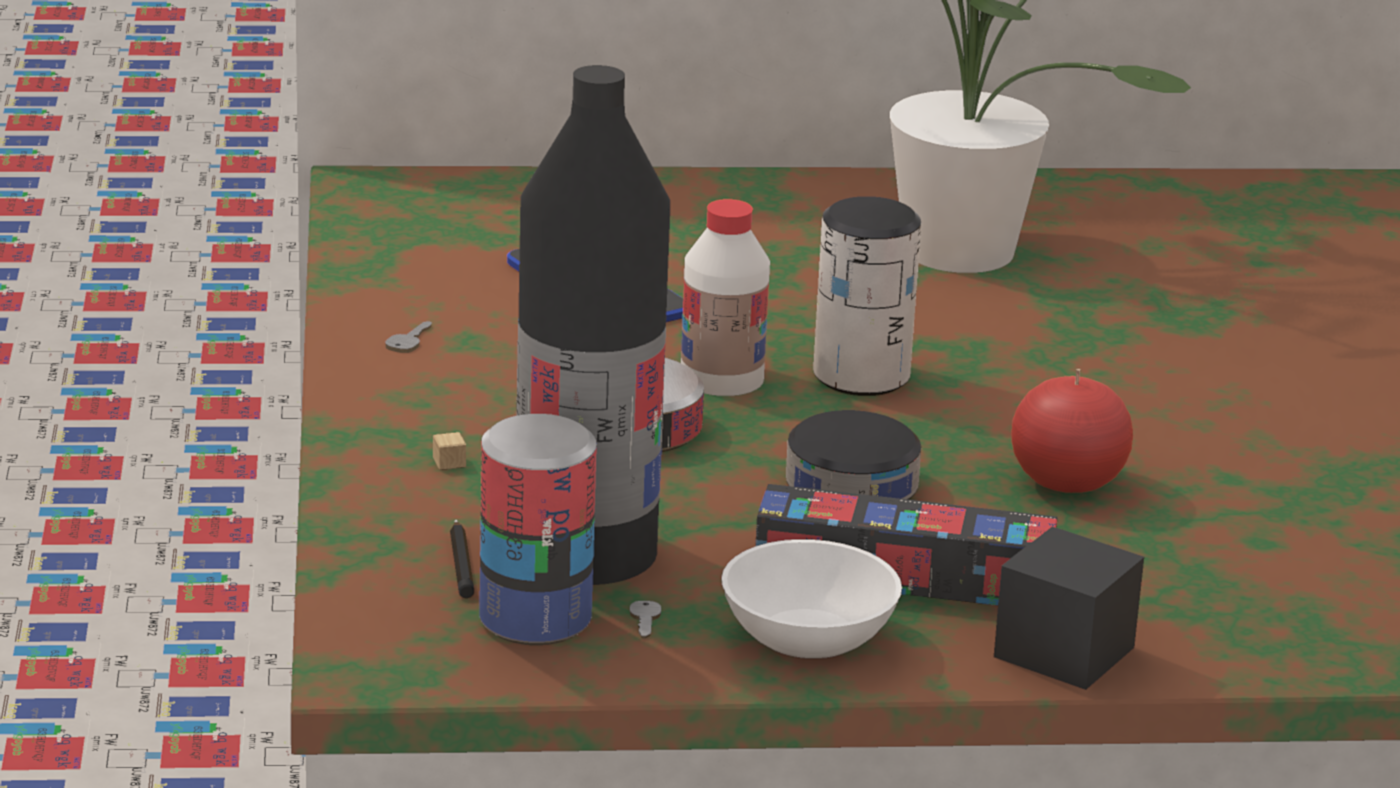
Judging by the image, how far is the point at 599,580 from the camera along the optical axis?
205.4cm

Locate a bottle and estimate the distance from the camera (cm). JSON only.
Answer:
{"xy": [726, 303], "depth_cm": 226.7}

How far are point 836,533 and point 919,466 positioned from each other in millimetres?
139

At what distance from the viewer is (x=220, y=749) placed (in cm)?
343.2

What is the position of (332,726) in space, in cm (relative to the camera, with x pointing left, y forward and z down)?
(20.7, 191.8, 18.7)

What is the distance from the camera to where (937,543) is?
2.040m

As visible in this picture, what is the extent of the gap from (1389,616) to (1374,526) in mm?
117

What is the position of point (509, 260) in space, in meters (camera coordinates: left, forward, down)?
(0.138, 2.473, -0.097)

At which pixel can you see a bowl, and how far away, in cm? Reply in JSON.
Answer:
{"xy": [810, 596], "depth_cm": 203.4}

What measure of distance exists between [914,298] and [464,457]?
1.090ft

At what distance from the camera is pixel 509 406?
7.445 feet

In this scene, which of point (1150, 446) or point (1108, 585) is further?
point (1150, 446)

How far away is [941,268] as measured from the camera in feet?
8.202

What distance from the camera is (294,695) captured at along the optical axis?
6.321ft

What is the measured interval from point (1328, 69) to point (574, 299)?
92.2cm

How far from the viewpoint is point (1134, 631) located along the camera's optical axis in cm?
200.5

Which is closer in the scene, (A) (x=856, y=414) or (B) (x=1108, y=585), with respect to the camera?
(B) (x=1108, y=585)

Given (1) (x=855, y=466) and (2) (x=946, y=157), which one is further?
(2) (x=946, y=157)

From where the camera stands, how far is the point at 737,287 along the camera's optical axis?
2.263 m
